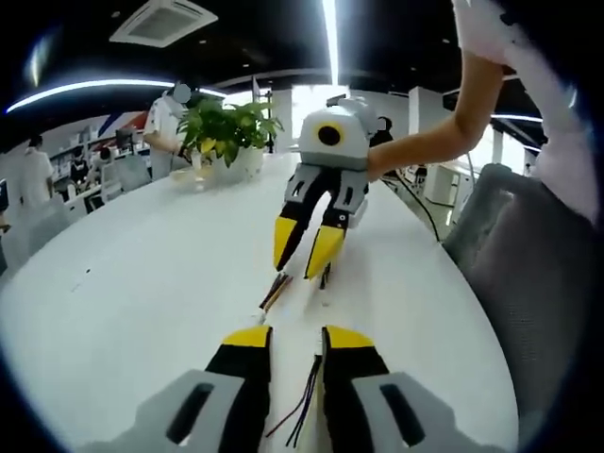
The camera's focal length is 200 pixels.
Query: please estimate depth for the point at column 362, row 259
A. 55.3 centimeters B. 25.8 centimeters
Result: B
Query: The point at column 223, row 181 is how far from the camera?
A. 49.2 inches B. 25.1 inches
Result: B
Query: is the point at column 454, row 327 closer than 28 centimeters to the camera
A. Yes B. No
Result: A
